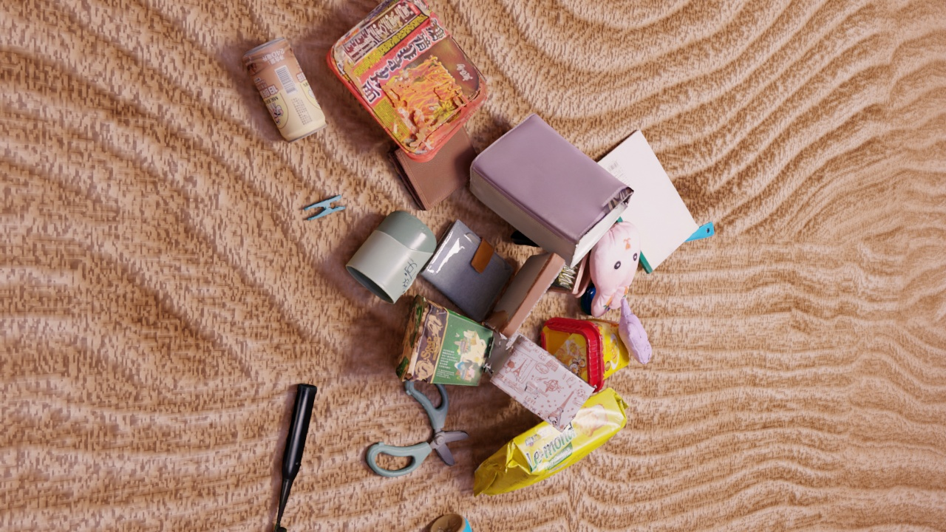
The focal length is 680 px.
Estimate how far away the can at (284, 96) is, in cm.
83.2
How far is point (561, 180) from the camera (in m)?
0.928
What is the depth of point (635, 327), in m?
1.067
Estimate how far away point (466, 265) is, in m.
0.992
